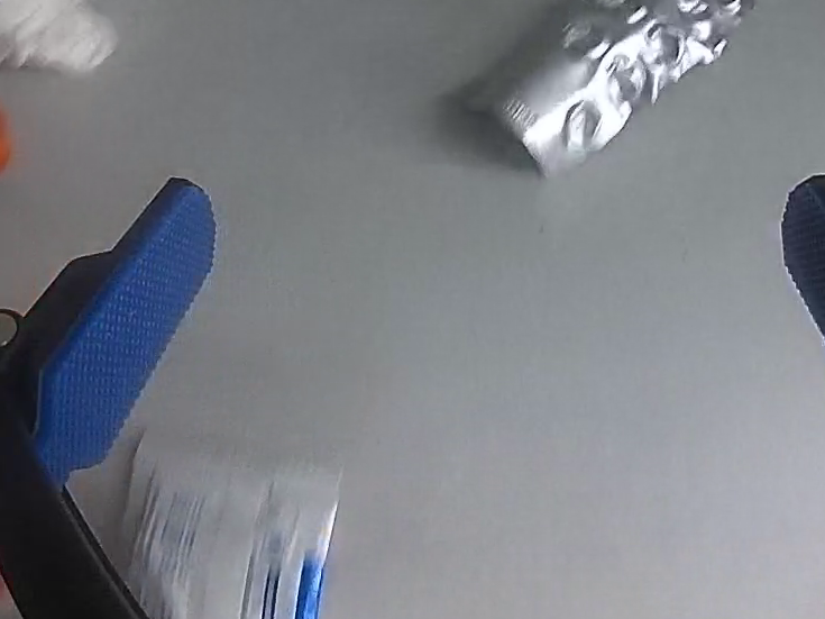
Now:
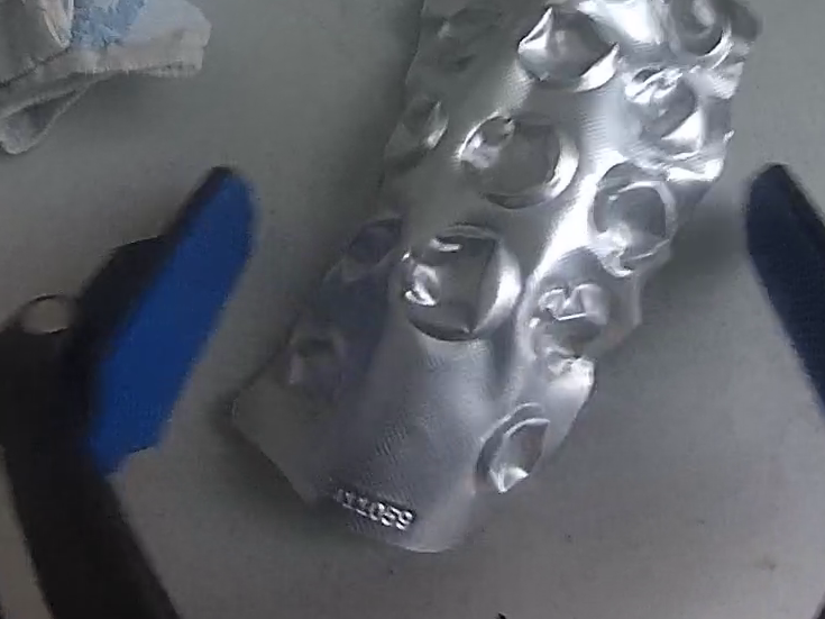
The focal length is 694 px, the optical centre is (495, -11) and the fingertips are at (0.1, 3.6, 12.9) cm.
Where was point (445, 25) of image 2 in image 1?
out of view
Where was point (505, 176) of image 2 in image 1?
[616, 10]
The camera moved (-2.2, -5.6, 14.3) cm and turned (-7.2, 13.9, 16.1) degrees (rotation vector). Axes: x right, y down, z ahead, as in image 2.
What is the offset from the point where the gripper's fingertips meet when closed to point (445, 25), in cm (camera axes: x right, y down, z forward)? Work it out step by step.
Match in image 1: out of view, so can't triangulate
Depth ≈ 13.4 cm
Right of the camera = (x - centre x) * depth / focal length = (445 - 495) * 13.4 / 694 = -1.0 cm
Down from the camera = (y - centre y) * depth / focal length = (25 - (-11)) * 13.4 / 694 = 0.7 cm
Offset = (right, down, depth) - fingertips = (-1.0, 0.7, 13.4) - (0.1, 3.6, 12.9) = (-1.1, -2.9, 0.5) cm
Is that point where the fingertips would close? no
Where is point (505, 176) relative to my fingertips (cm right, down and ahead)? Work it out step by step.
Match in image 1: (616, 10)
Lens distortion: small
Without the rotation = (616, 10) rotated by (7.2, -13.9, -16.1) degrees = (437, -87)
Disparity in y = -87 - 176 = -263 px
Pixels from centre = -87 - (-11) = -76 px
Depth = (focal length * move down - pixels from centre * move ahead) / disparity = (694 * (-5.6) - (-76) * 14.3) / (-263) = (-3886.4 - (-1086.8)) / (-263) = -2799.6 / (-263) = 10.6 cm
Right of the camera = (x - centre x) * depth / focal length = (505 - 495) * 10.6 / 694 = 0.2 cm
Down from the camera = (y - centre y) * depth / focal length = (176 - (-11)) * 10.6 / 694 = 2.9 cm
Offset = (right, down, depth) - fingertips = (0.2, 2.9, 10.6) - (0.1, 3.6, 12.9) = (0.1, -0.7, -2.3) cm
Is that point where the fingertips would close? maybe
